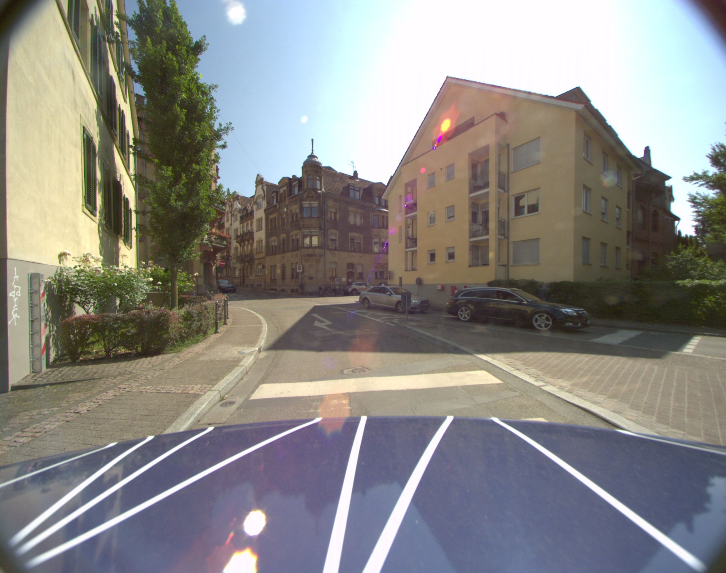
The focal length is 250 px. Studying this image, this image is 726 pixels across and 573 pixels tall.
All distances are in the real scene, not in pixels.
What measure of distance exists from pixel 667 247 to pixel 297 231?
3645 centimetres

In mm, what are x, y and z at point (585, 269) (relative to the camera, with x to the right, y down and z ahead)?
(11829, -1079, 13620)

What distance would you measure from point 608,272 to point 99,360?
76.6 ft

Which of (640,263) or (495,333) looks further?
(640,263)

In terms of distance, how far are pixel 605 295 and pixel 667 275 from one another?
7.35 m

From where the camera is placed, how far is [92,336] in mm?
4495

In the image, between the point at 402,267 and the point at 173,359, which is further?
the point at 402,267

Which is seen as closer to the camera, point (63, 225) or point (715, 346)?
point (63, 225)

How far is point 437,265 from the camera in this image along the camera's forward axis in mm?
18032

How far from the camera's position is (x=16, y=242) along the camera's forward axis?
3.59 m

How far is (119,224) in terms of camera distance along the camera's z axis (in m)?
9.04

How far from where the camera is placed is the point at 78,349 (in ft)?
14.3

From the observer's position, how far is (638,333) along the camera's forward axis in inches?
349

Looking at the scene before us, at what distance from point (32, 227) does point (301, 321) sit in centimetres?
829

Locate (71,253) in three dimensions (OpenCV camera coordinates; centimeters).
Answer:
(-610, -75, 531)

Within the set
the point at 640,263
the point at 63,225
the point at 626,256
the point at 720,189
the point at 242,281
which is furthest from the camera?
the point at 242,281

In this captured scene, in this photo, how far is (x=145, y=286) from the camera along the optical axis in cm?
555

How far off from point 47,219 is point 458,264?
665 inches

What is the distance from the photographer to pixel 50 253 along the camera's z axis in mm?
4498

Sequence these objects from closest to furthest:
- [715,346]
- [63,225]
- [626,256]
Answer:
[63,225] < [715,346] < [626,256]

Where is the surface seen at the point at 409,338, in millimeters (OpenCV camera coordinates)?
(1344, 1479, 7665)

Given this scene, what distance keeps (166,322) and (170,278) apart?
5599mm

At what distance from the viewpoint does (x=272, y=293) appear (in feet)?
106
